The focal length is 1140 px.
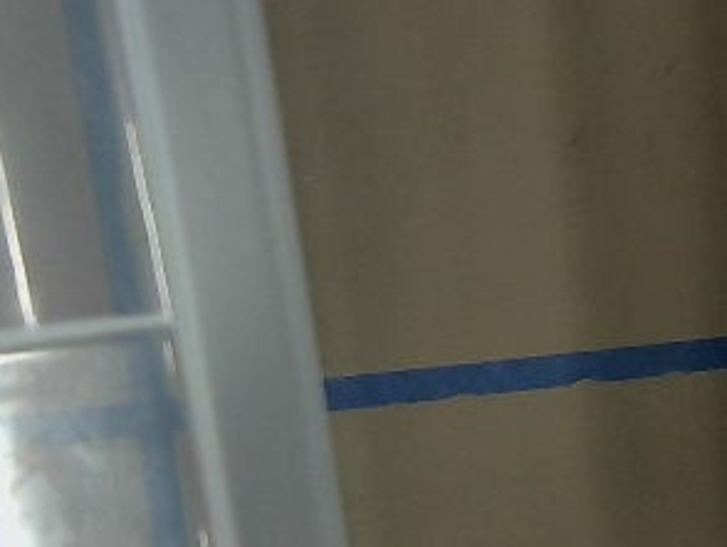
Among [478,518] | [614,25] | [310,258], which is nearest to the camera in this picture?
[614,25]

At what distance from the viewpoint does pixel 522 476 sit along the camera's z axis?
335 mm

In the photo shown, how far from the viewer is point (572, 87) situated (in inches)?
11.92

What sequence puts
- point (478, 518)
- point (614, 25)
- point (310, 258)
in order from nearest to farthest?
point (614, 25) → point (310, 258) → point (478, 518)

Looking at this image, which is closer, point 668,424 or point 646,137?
point 646,137

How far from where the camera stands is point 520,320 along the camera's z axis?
32.2cm

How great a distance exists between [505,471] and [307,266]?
8.4cm

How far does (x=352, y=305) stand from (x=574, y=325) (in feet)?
0.21

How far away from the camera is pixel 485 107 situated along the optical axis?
1.002 feet

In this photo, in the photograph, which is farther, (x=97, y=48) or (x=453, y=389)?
(x=453, y=389)

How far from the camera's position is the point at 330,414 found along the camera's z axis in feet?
1.09

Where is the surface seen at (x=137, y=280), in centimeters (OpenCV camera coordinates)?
(-6.1, 0.2, 32.2)

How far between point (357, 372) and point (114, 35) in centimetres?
11.2

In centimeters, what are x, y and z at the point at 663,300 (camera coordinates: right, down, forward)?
(8.5, 0.8, 31.9)

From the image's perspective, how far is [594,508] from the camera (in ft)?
1.11

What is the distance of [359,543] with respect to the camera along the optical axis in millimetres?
343

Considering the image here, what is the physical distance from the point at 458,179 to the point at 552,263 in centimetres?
3.6

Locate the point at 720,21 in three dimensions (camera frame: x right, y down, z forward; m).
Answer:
(0.096, -0.068, 0.296)

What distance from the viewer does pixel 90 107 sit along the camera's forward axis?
309mm

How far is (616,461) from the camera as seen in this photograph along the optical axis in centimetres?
33.3

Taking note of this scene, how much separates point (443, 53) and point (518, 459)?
120mm
